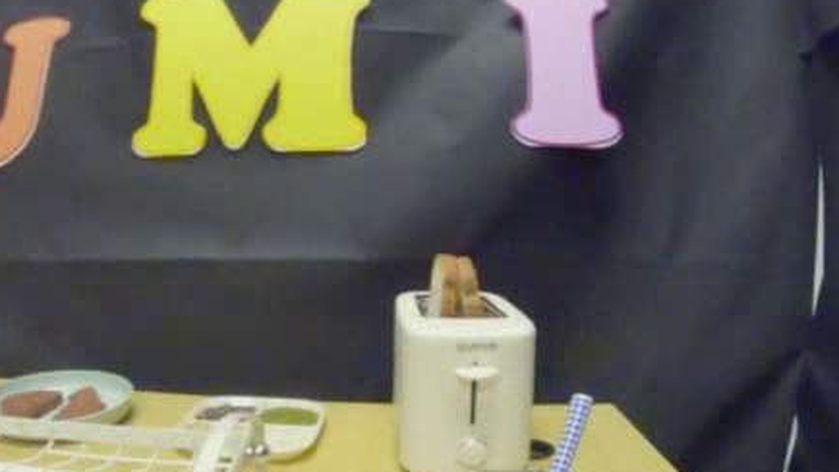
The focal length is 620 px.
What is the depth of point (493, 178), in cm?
85.6
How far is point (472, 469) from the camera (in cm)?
55.1
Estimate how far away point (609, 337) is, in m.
0.897
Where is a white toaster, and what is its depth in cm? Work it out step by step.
Pixel: (464, 360)
Edge pixels: (392, 383), (532, 387)
Span in pixels = sqrt((532 - 392)**2 + (387 - 383)**2) = 140 px
True span ~ 12.5 cm
Depth = focal length * true span / span in pixels = 620 * 12.5 / 140 = 55.4 cm
